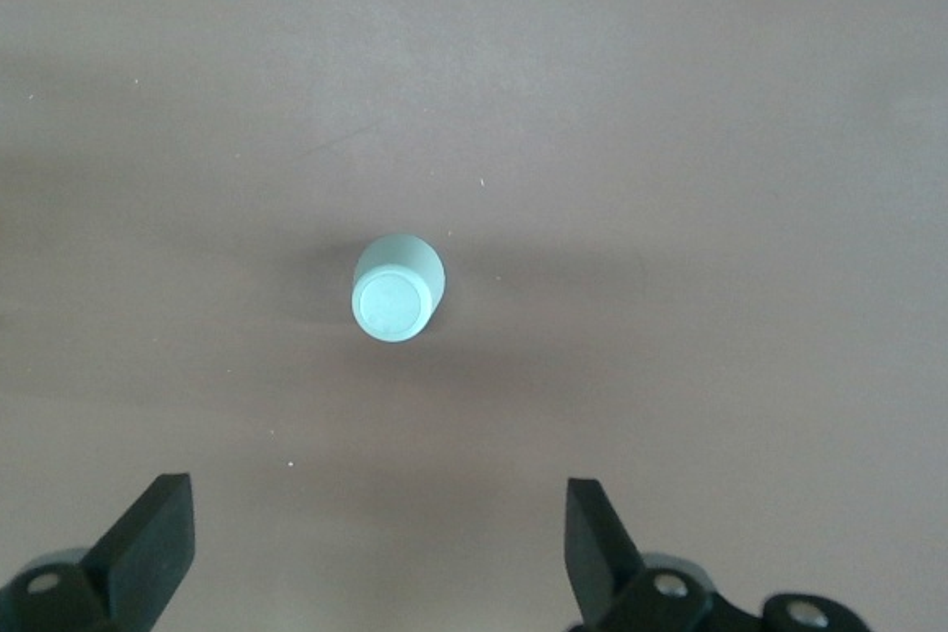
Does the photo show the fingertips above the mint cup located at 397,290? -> No.
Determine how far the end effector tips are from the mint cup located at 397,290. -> 10.9 inches.
